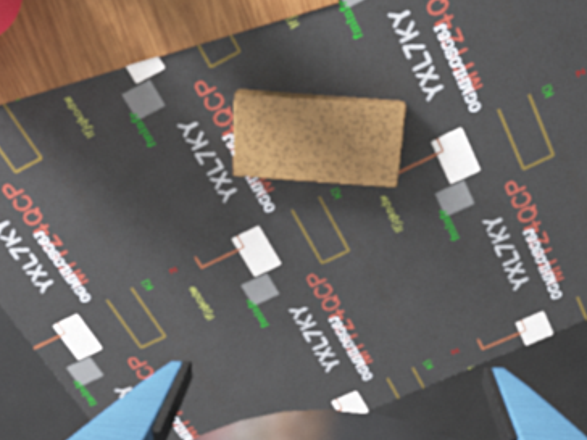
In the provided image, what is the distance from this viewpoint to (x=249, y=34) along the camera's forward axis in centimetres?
43.7

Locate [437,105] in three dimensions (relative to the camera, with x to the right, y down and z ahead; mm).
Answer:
(107, -85, 444)

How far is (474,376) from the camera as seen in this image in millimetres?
1242

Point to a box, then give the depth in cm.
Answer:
(318, 137), 43.8 cm

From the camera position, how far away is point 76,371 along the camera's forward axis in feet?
1.794

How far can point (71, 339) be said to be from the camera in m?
0.536

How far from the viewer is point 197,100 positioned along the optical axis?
17.98 inches

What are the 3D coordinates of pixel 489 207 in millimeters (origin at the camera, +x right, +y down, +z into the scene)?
(154, -10, 468)

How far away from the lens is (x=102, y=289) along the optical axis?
51.7 centimetres

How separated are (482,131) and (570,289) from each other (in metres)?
0.155

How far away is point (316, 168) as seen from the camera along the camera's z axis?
0.446 m

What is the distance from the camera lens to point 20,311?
20.86 inches
